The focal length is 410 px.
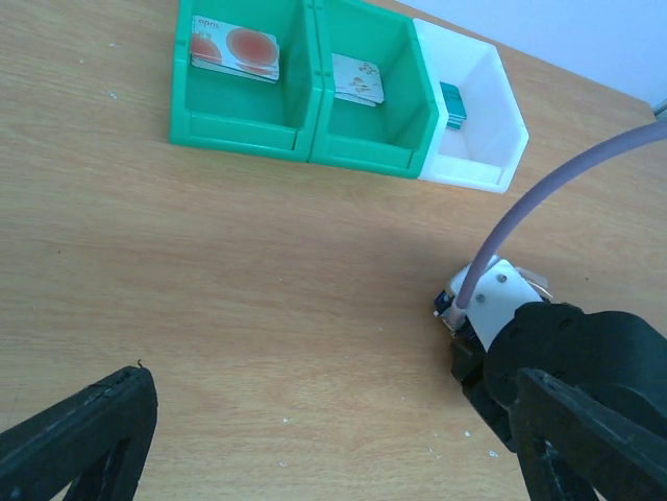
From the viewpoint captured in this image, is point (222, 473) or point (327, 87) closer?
point (222, 473)

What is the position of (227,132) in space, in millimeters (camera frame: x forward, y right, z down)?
(340, -85, -96)

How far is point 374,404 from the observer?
0.334 metres

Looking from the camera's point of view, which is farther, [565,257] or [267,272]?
[565,257]

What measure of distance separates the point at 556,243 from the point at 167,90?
478mm

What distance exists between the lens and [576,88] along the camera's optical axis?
2.342 feet

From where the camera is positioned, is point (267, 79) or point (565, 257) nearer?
point (267, 79)

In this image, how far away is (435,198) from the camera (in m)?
0.459

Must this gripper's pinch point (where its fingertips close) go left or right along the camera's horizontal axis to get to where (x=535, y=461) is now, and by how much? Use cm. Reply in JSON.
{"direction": "right", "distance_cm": 4.1}

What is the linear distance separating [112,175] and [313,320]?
0.665 feet

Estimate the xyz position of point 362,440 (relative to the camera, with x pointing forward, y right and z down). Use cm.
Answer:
(31.8, 2.5, 15.1)

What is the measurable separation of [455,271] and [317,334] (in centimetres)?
17.2

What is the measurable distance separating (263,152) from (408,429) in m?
0.266

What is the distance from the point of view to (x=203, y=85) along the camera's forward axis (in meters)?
0.400

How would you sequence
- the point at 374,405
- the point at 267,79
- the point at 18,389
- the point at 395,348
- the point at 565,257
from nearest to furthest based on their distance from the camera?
1. the point at 18,389
2. the point at 374,405
3. the point at 395,348
4. the point at 267,79
5. the point at 565,257

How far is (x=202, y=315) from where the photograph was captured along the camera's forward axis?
0.311 metres

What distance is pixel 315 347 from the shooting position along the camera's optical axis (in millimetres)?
335

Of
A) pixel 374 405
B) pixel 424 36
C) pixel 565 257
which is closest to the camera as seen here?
pixel 374 405

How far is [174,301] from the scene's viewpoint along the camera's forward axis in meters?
0.308

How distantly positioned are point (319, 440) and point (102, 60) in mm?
381

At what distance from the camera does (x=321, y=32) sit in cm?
37.8

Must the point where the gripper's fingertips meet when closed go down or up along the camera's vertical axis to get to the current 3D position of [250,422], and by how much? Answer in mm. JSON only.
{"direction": "down", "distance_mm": 92}

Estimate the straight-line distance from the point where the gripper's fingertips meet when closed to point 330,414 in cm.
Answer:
24.2

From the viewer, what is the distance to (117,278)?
29.9 centimetres

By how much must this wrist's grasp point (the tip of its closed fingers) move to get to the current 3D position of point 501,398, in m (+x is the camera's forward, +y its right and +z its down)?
(0.095, 0.080, 0.037)

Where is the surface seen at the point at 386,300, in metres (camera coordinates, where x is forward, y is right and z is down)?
(0.380, 0.052, 0.049)

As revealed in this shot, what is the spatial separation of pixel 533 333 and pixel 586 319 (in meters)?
0.026
